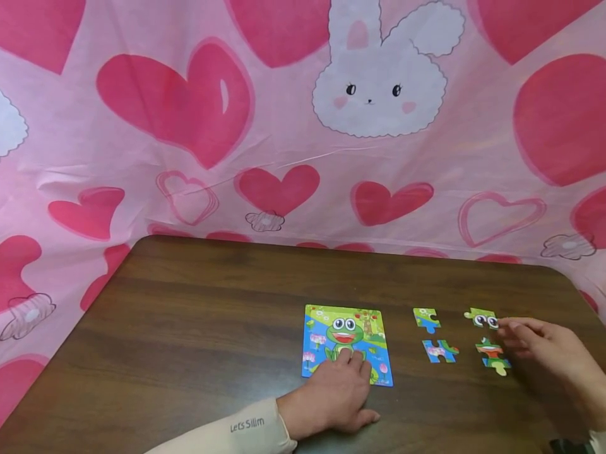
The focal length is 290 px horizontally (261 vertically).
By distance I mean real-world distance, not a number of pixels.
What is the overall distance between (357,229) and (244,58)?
42.7 centimetres

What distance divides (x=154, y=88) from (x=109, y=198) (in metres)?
0.27

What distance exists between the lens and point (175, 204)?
2.069ft

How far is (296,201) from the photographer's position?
59.3cm

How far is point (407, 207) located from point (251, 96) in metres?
0.38

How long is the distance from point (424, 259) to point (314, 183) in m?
0.35

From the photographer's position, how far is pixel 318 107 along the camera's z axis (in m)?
0.43

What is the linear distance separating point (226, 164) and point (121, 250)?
375 mm

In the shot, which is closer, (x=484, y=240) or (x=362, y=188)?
(x=362, y=188)

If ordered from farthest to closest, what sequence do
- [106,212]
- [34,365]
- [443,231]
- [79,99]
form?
[443,231]
[106,212]
[34,365]
[79,99]

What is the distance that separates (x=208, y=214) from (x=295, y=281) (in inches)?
9.87

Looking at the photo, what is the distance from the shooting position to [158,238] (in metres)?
0.72

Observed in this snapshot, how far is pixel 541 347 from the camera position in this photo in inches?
17.88

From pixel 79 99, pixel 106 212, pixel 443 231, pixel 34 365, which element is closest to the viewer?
pixel 79 99

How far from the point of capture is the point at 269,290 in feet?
2.04

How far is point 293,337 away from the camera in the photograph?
54.5 centimetres

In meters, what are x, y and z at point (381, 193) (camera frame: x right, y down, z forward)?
(0.147, -0.070, 0.566)

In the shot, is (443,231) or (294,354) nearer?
(294,354)

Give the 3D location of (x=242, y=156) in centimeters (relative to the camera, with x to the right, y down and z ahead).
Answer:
(-10.5, -13.4, 49.3)

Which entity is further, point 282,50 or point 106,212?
point 106,212

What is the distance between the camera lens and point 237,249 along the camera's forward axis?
2.359ft

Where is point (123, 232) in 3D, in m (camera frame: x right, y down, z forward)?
(-0.393, 0.015, 0.610)

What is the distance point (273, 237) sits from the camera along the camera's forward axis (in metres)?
0.70
